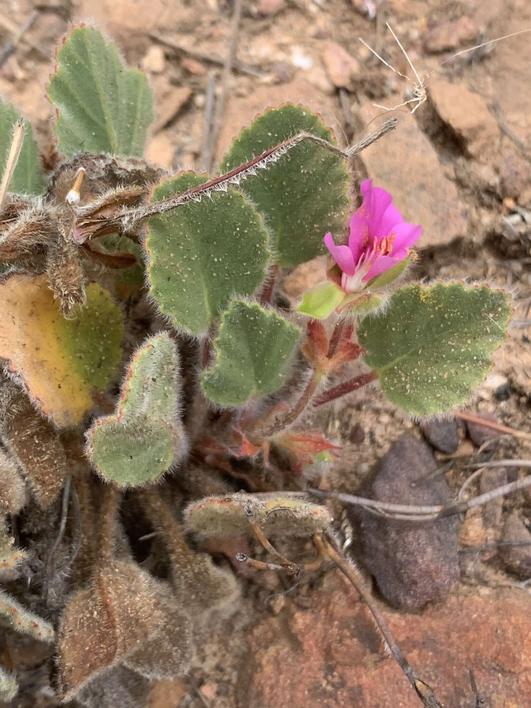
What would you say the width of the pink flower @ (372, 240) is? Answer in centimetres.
1.9cm.

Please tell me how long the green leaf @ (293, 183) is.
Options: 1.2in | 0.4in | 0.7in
1.2in

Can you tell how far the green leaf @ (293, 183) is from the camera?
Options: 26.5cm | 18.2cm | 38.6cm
18.2cm

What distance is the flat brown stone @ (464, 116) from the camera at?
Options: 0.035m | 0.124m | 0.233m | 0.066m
0.233m

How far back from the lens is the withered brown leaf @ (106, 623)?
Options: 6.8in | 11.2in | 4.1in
6.8in

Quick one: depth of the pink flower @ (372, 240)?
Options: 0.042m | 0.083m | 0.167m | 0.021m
0.167m

